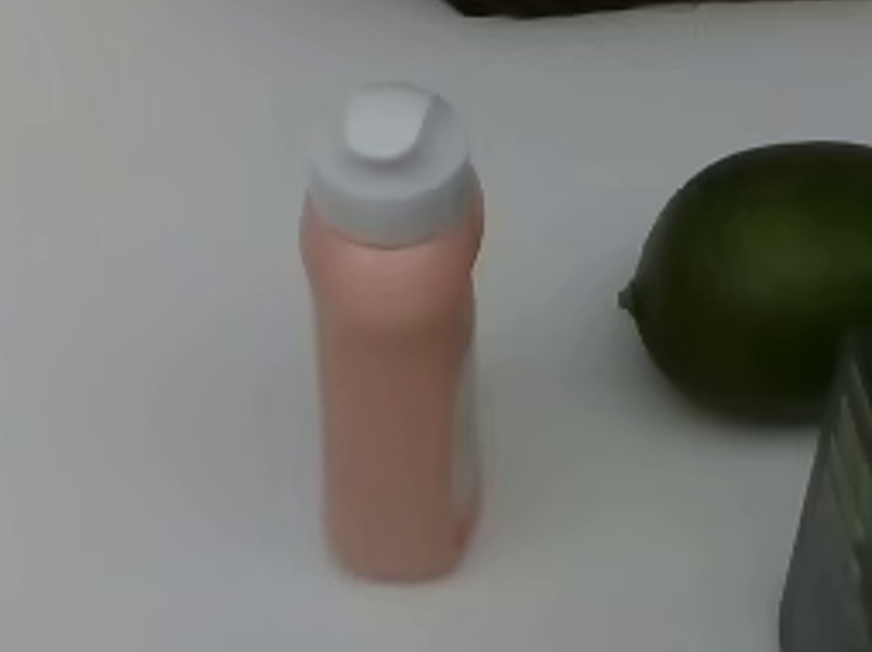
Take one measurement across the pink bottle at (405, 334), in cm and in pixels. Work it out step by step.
Real size ≈ 3.0 cm
Edges: (314, 334), (475, 334)
Apparent size = 475 - 314 = 161 px
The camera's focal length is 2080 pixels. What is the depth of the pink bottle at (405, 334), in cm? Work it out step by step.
Distance = focal length · real size / apparent size = 2080 · 3.0 / 161 = 38.8 cm
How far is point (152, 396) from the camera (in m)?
0.467
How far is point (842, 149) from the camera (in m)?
0.448
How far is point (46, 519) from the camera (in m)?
0.446
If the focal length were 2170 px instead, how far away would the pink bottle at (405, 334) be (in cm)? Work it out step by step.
Distance = focal length · real size / apparent size = 2170 · 3.0 / 161 = 40.4 cm
